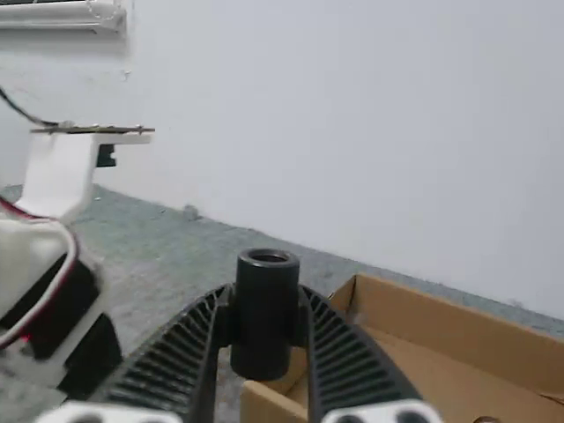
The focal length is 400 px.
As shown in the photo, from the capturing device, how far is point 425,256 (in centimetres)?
42.7

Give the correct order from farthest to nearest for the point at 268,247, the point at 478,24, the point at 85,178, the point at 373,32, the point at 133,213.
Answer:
the point at 133,213, the point at 268,247, the point at 373,32, the point at 478,24, the point at 85,178

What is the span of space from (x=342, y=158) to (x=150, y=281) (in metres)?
0.24

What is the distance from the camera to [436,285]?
1.375 ft

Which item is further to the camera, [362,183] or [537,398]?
[362,183]

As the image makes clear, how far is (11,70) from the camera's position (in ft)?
2.23

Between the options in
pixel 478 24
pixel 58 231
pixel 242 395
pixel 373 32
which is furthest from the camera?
pixel 373 32

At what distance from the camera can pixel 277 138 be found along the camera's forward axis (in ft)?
1.57

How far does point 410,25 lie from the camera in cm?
39.4

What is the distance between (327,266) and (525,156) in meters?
0.22

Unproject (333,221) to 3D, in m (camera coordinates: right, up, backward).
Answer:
(0.050, -0.011, -0.467)

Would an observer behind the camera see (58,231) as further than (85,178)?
No

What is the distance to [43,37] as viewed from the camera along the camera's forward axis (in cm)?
62.9

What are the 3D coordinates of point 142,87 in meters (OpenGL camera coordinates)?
(-0.208, 0.174, -0.557)

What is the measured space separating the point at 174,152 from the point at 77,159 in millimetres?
404

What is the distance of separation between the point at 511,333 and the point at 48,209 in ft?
0.89

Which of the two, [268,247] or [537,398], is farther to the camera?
[268,247]

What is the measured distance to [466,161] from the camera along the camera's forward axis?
39.2 cm

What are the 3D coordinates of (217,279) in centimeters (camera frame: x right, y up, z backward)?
(-6.9, -6.3, -36.9)

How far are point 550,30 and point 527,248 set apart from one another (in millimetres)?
197

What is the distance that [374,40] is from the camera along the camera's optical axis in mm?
410

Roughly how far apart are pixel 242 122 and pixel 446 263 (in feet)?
0.95

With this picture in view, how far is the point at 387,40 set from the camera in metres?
0.41
